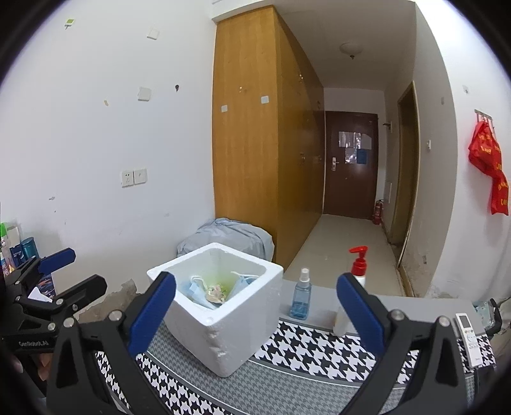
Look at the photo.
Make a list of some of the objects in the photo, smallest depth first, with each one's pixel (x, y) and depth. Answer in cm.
- white styrofoam box: [223, 338], 22.2 cm
- white red pump bottle: [359, 267], 30.6 cm
- blue face mask: [196, 292], 33.2 cm
- blue face mask: [243, 280], 33.7 cm
- blue spray bottle: [300, 308], 39.3 cm
- white wall socket: [144, 94], 89.6 cm
- white wall socket: [127, 177], 94.1 cm
- white wall socket: [140, 175], 102.3 cm
- wooden wardrobe: [268, 127], 131.4 cm
- gray fabric cover: [246, 238], 139.9 cm
- red fire extinguisher: [377, 212], 309.3 cm
- brown door: [352, 139], 315.1 cm

